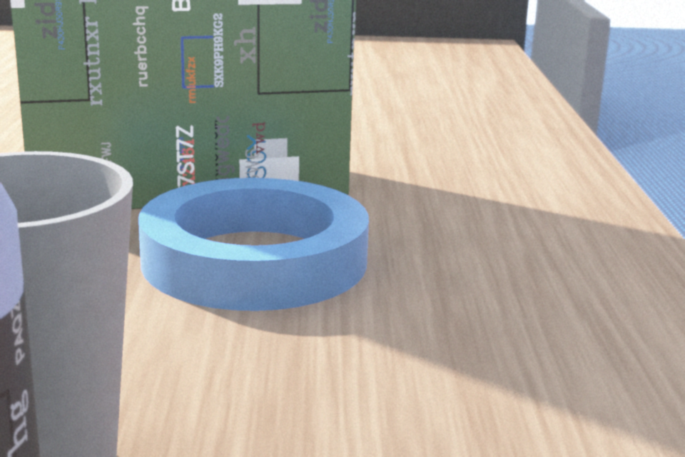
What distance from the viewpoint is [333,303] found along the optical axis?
1.489 ft

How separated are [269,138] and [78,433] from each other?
28.4cm

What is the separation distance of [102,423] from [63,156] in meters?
0.084

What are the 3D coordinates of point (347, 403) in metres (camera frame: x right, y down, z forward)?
(0.002, 0.065, 0.375)

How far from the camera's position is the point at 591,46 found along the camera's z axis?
2713 millimetres

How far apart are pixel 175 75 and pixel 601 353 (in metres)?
0.262

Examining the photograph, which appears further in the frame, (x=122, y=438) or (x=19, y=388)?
(x=122, y=438)

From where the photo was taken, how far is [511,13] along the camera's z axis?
1024 mm

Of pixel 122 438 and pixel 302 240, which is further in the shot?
pixel 302 240

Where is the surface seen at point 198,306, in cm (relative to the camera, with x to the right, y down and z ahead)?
(-6.3, 3.4, 44.6)

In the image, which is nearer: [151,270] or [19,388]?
[19,388]

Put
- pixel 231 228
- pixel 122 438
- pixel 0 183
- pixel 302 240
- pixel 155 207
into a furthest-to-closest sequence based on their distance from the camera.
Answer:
pixel 231 228, pixel 155 207, pixel 302 240, pixel 122 438, pixel 0 183

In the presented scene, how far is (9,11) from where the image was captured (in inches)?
40.00

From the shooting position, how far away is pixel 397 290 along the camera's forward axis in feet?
1.535

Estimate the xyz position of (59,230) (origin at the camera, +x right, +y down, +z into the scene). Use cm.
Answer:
(-7.5, 0.0, 26.8)

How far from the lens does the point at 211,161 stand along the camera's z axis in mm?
556

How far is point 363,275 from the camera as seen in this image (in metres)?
0.482

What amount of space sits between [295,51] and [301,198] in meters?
0.085

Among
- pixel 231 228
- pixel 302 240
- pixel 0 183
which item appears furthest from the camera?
pixel 231 228

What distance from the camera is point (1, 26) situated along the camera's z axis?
101.6 cm

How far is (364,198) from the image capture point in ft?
1.911

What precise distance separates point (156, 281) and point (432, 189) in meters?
0.201

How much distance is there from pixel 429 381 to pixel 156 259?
140mm
